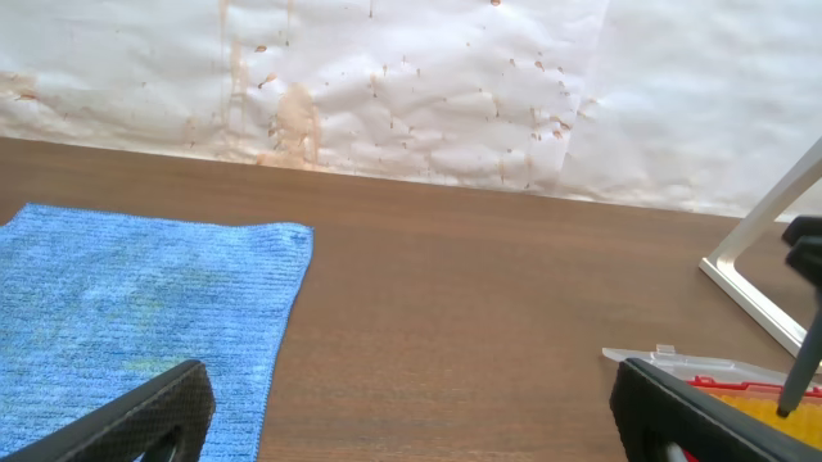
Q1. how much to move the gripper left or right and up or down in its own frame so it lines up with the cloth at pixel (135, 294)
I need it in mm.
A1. Left 235 millimetres / down 125 millimetres.

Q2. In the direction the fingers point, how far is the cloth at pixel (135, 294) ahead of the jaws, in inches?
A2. ~7.8 inches.

